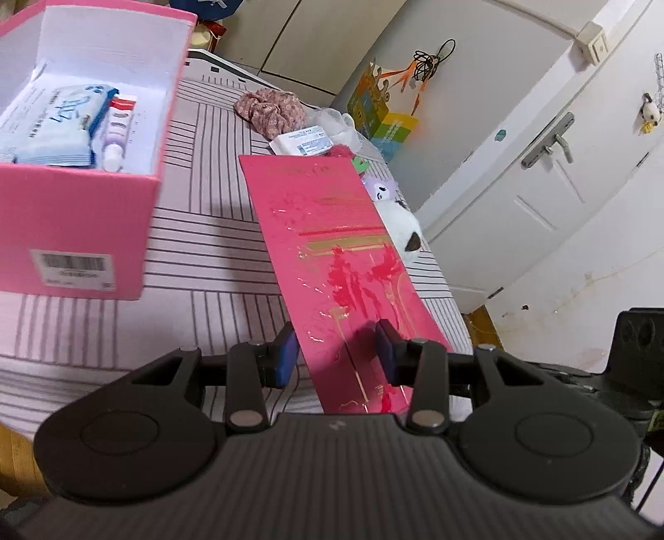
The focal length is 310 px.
distance from camera to the striped bed at (208, 233) (inches)?
9.5
the camera and the surface at (283, 39) less than 20 inches apart?
Nope
How far from the camera would you say the surface at (599, 267) is (inches)?
42.5
What depth does the camera see the white door at (540, 166) at (inches)?
29.8
Give an estimate of the distance between the white door at (540, 166) and the tube at (118, 129). Report lengths in inches.
39.1
Does the gap between the lens and the tube at (118, 129) exceed 3.5 inches?
Yep
is the flat pink lid at (332, 249) nearer to camera compared to the open pink box at (79, 233)
Nope
